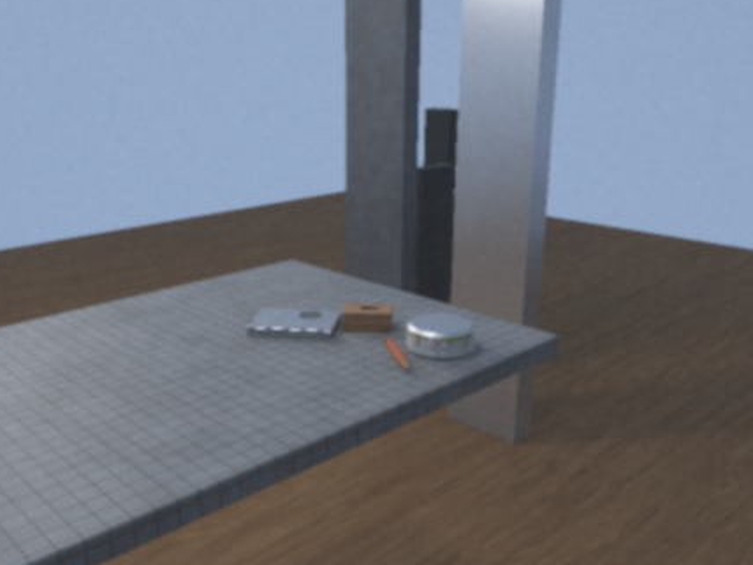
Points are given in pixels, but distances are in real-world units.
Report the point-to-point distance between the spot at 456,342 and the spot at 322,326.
~18.7 centimetres
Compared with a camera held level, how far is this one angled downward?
~16°
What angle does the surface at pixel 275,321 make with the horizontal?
~2°
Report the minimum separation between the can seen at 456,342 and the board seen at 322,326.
~10.0 centimetres
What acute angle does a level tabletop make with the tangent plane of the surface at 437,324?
~1°
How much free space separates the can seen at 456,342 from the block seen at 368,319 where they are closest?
~3.9 centimetres
